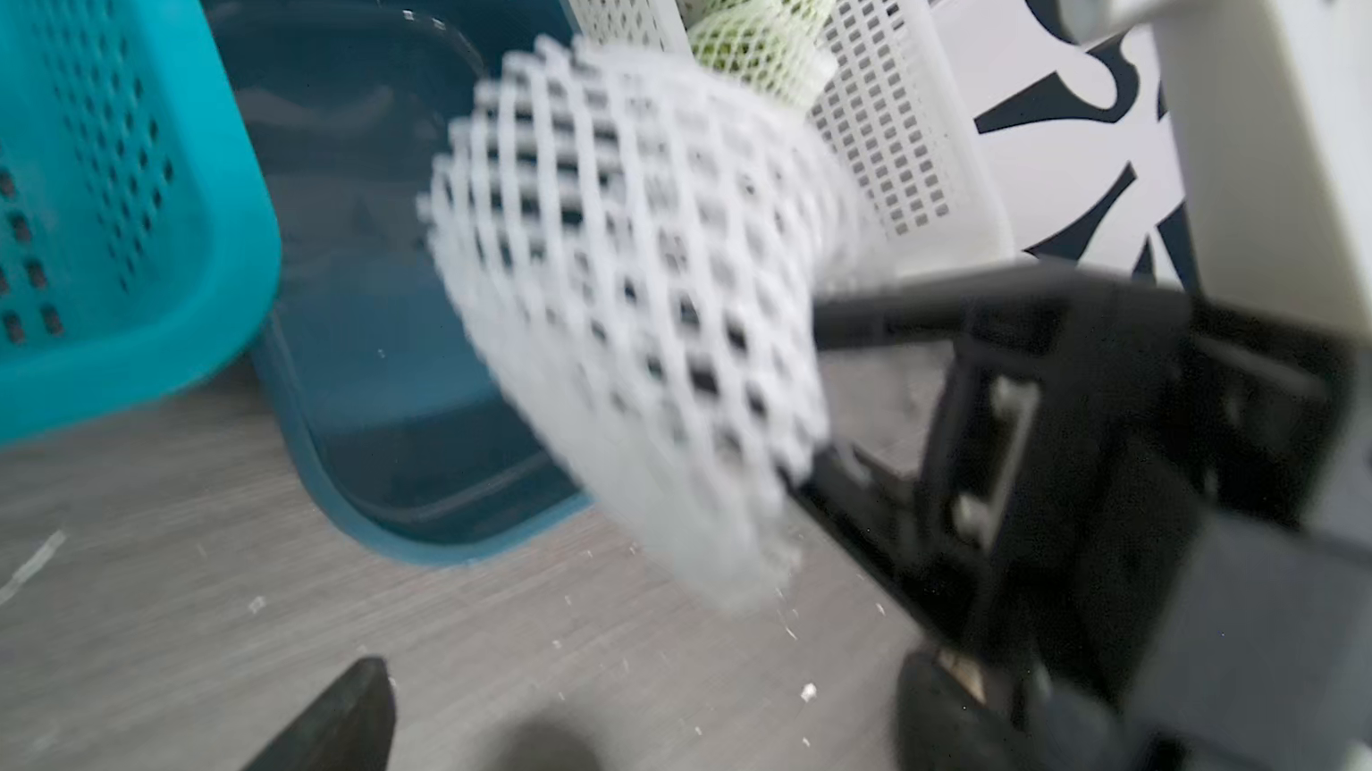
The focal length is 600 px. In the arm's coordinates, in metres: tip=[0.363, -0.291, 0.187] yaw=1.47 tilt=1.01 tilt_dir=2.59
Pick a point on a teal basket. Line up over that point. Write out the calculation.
Teal basket: at (18, 226)
Spot straight below the gripper: (379, 652)
Error right in the image: about -0.133 m
Error up in the image: about 0.123 m
Image right, in the arm's axes = (cos(yaw), sin(yaw)) = (cos(1.47), sin(1.47)) = (0.101, 0.995)
Image up, in the arm's axes = (-sin(yaw), cos(yaw)) = (-0.995, 0.101)
Move = error right * image right + error up * image up = -0.133 * (0.101, 0.995) + 0.123 * (-0.995, 0.101) = (-0.136, -0.120) m
Target = tip + move = (0.363, -0.291) + (-0.136, -0.120) = (0.227, -0.411) m
Length of the move = sqrt((-0.136)^2 + (-0.120)^2) = 0.181 m
Lined up before the move (within 0.02 m)? 0.181 >= 0.02, so no
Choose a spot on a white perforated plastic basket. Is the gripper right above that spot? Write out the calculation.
White perforated plastic basket: at (894, 121)
Spot straight below the gripper: (379, 652)
Error right in the image: about 0.280 m
Error up in the image: about 0.313 m
Image right, in the arm's axes = (cos(yaw), sin(yaw)) = (cos(1.47), sin(1.47)) = (0.101, 0.995)
Image up, in the arm's axes = (-sin(yaw), cos(yaw)) = (-0.995, 0.101)
Move = error right * image right + error up * image up = 0.280 * (0.101, 0.995) + 0.313 * (-0.995, 0.101) = (-0.283, 0.310) m
Target = tip + move = (0.363, -0.291) + (-0.283, 0.310) = (0.080, 0.019) m
Length of the move = sqrt((-0.283)^2 + 0.310^2) = 0.420 m
Lined up (within 0.02 m)? 0.420 >= 0.02, so no
